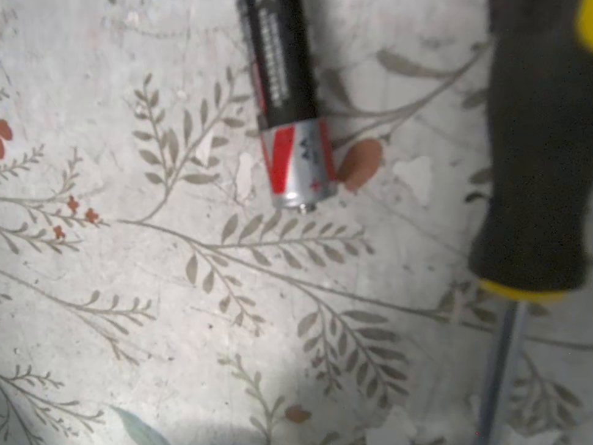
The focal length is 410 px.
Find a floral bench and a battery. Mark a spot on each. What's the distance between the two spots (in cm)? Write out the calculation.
Floral bench: at (11, 291), depth ≈ 13.1 cm
Battery: at (280, 62), depth ≈ 7.3 cm
Gap across the image ≈ 9.2 cm
Depth gap = 13.1 - 7.3 = 5.8 cm
Distance = √(gap across the image² + depth gap²) = √(9.2² + 5.8²) = 10.9 cm
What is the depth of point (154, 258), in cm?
10.9
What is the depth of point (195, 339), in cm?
11.2
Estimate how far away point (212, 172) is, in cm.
9.7
